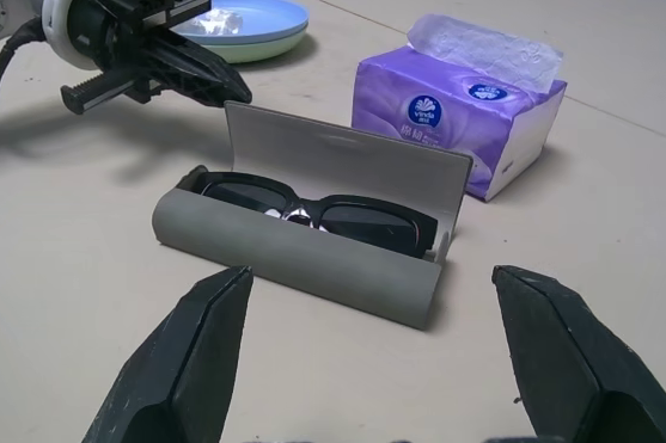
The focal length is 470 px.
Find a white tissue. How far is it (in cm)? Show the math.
Position in the image: (518, 61)
Opposite edges: (415, 24), (556, 74)
Apparent size = √((556 − 415)² + (74 − 24)²) = 150 px
Real size ≈ 10.5 cm
Depth = focal length × real size ÷ apparent size = 470 × 10.5 ÷ 150 = 32.9 cm
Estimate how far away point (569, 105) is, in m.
0.459
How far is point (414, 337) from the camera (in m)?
0.222
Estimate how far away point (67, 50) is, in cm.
29.9
